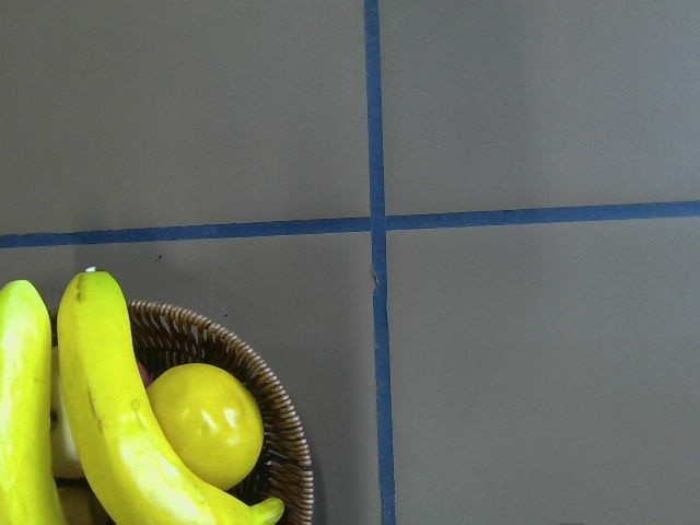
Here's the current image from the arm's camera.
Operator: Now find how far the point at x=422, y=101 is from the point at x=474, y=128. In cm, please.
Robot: 4.0 centimeters
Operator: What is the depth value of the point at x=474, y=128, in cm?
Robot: 34.7 centimeters
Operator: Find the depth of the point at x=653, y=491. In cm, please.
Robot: 32.7 centimeters
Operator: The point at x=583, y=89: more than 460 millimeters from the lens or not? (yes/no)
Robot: no
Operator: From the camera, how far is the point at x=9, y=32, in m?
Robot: 0.388 meters
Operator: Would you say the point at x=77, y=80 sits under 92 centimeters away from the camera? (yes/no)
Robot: yes
